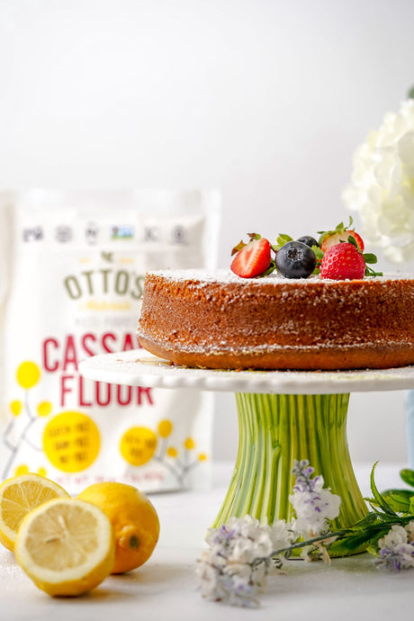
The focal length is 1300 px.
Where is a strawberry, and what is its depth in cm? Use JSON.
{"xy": [339, 237], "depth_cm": 85.9}
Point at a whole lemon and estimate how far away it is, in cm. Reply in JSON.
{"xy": [126, 521], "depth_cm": 76.5}
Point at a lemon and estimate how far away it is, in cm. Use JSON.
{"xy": [66, 546], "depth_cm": 71.8}
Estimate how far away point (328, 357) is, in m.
0.782
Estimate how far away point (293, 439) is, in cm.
84.6
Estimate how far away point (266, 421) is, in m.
0.852
